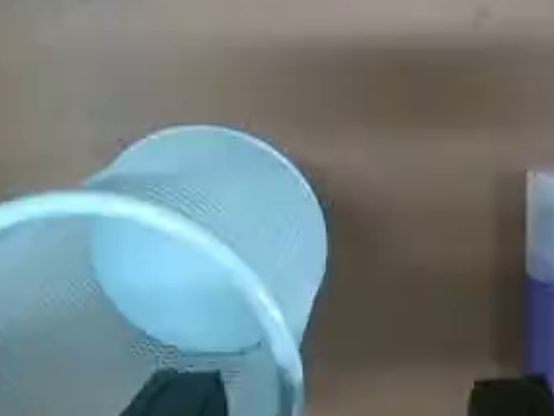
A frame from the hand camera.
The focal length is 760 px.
camera-to-pixel [439, 63] distance - 23.9 cm
the marker near [551, 293] distance to camera - 24.5 cm
the cup near [114, 340] camera range - 27.8 cm
pixel [264, 49] observed depth - 24.7 cm
pixel [435, 83] depth from viewpoint - 24.1 cm
pixel [55, 264] depth (from camera) - 26.0 cm
pixel [393, 215] depth - 25.5 cm
